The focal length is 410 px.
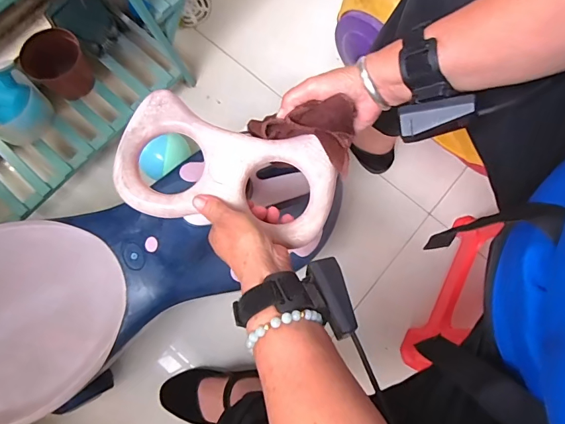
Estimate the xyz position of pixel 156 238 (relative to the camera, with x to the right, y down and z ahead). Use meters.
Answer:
(-0.176, 0.037, 0.567)

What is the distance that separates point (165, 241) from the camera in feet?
1.844

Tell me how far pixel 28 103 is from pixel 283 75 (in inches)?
19.84

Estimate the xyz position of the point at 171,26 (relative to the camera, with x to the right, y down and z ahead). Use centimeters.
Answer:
(-19.1, -31.7, 69.5)

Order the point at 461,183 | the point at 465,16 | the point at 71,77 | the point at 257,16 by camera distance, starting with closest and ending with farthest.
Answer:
the point at 465,16
the point at 71,77
the point at 461,183
the point at 257,16

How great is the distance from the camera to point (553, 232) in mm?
276

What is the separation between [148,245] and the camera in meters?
0.570

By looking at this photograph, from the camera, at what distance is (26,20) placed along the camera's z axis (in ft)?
2.572

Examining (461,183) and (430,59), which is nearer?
(430,59)

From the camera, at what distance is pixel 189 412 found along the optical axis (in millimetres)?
710

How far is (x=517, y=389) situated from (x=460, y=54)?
27.4 centimetres

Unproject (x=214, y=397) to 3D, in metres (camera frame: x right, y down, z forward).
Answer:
(-0.114, 0.311, 0.678)

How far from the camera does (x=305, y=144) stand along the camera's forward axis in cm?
43.1

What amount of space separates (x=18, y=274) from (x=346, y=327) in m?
0.480

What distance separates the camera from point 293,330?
310 millimetres

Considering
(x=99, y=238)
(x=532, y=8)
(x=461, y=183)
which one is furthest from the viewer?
(x=461, y=183)

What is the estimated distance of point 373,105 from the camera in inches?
16.66

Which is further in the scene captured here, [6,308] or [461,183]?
[461,183]

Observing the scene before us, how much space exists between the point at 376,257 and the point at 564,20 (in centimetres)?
57.1

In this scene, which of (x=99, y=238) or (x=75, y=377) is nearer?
(x=75, y=377)

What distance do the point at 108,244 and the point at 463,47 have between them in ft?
1.673

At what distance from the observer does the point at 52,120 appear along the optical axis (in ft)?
2.548

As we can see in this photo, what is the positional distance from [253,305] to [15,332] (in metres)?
0.415
